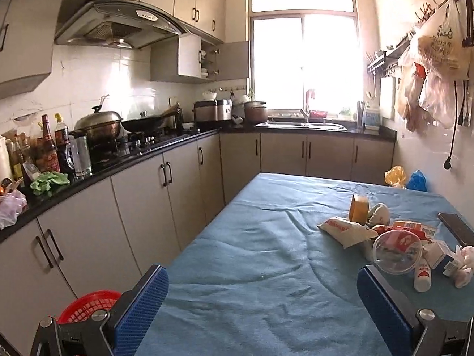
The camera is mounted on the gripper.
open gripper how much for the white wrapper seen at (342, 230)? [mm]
It measures about 47 millimeters.
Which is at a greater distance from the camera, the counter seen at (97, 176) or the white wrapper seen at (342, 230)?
That would be the counter.
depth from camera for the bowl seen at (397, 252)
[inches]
Maybe 12.6 inches.
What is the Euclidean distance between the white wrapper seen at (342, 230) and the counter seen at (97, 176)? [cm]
Estimated: 87.3 centimeters.
